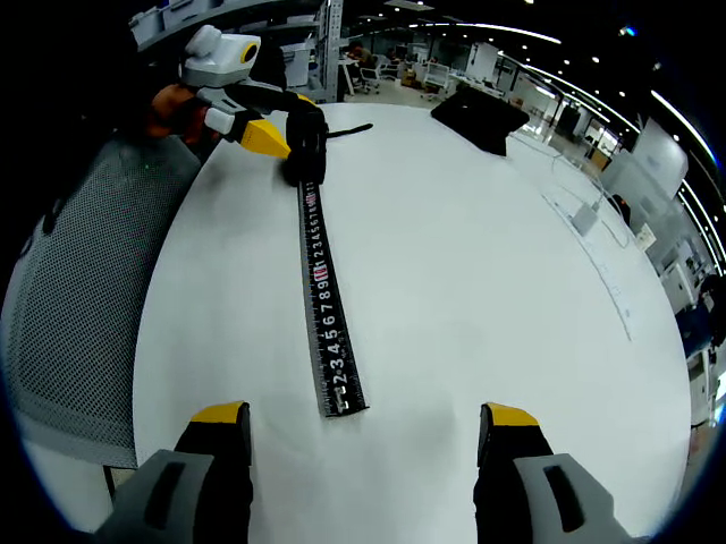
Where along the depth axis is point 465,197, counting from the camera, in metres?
Close to 0.259 metres.
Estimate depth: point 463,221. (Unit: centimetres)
Estimated at 23.4 centimetres.
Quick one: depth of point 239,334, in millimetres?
I'd estimate 153 millimetres.
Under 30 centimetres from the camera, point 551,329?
Yep.
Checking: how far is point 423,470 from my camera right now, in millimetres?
Roughly 114 millimetres.
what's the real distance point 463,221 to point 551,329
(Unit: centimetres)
Just about 14.4 centimetres.
